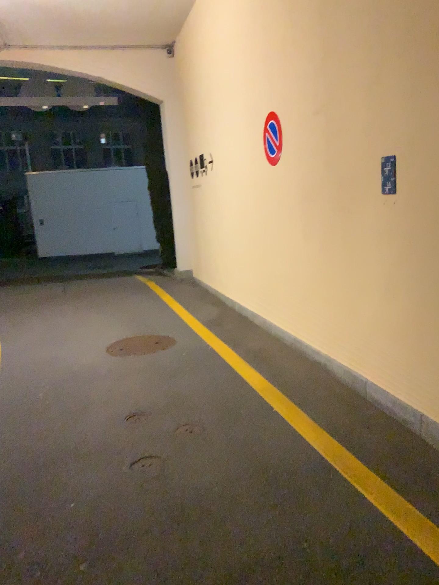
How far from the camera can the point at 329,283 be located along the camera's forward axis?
3.97 metres

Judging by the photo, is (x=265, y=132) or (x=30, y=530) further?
(x=265, y=132)

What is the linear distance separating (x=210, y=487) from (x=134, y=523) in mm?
435

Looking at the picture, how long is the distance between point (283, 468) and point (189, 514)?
60 centimetres

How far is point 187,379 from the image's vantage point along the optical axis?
4117mm

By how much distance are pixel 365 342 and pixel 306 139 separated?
173 cm

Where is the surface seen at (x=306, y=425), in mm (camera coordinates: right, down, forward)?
(568, 899, 3141)

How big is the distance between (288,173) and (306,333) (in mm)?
1499

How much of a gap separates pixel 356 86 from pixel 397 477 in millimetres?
2383

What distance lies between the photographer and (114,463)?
2875mm

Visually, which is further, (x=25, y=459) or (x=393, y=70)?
(x=25, y=459)

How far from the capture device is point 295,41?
4000 millimetres

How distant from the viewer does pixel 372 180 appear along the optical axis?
10.4 ft

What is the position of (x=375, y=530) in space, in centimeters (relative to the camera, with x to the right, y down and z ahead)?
(69, 108, 214)

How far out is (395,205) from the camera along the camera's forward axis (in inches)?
116

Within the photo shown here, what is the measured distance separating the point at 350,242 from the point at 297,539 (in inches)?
83.2

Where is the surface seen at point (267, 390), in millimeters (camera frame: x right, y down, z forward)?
(378, 807, 3744)

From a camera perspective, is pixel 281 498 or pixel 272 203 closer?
pixel 281 498

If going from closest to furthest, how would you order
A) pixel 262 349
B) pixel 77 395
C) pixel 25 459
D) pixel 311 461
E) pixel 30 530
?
pixel 30 530
pixel 311 461
pixel 25 459
pixel 77 395
pixel 262 349

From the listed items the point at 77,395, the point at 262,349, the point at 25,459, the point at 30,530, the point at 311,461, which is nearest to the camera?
the point at 30,530

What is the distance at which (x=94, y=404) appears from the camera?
148 inches

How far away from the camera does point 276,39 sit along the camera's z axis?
436 centimetres

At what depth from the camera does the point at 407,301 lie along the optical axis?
298 cm
